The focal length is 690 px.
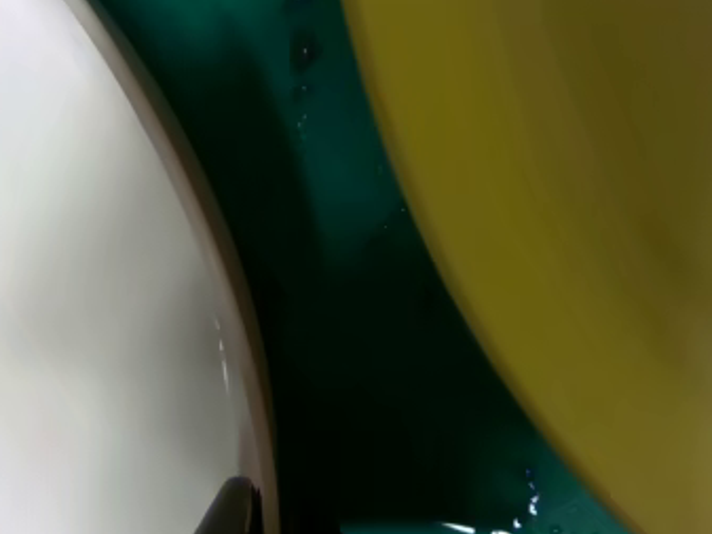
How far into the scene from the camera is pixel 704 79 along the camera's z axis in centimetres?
7.0

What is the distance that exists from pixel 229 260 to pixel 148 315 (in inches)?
0.57

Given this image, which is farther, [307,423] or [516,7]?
[307,423]

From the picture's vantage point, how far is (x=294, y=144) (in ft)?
0.275

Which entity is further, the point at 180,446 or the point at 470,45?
the point at 180,446

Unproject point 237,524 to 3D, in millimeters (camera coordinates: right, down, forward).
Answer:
(-13, 29, 75)

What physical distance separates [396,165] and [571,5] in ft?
0.077

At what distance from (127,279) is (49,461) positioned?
0.035 m

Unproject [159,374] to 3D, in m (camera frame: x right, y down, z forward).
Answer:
(-0.028, 0.015, 0.094)

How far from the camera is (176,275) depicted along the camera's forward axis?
0.294ft

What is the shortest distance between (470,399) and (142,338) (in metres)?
0.045

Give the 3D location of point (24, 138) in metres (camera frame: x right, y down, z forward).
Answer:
(-0.045, -0.018, 0.089)

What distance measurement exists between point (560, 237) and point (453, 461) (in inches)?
1.32

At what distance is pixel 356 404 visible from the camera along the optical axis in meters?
0.093

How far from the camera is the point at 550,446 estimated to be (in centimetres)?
8.9

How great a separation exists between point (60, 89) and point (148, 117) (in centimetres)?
1.3

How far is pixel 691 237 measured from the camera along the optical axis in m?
0.076

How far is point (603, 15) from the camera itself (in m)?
0.071

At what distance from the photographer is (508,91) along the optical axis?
0.247 feet

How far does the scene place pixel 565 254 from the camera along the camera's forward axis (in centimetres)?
7.9
